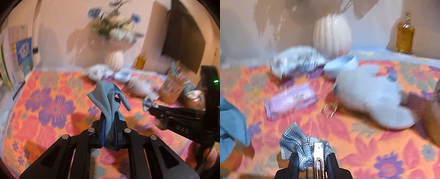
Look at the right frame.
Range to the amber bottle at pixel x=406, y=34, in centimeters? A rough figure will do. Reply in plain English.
Along the camera's viewing axis, the amber bottle at pixel x=406, y=34 is 37 centimeters out.
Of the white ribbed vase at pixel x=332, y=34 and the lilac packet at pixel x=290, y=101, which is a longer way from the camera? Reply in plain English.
Of the white ribbed vase at pixel x=332, y=34 and the lilac packet at pixel x=290, y=101, the camera is farther from the white ribbed vase.
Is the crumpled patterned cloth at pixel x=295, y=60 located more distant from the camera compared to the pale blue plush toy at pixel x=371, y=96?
yes
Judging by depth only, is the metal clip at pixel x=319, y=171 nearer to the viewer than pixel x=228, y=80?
yes
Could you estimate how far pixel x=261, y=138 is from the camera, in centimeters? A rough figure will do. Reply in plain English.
The distance from the camera to pixel x=261, y=138 is 19 centimeters.
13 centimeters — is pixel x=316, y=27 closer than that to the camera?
no
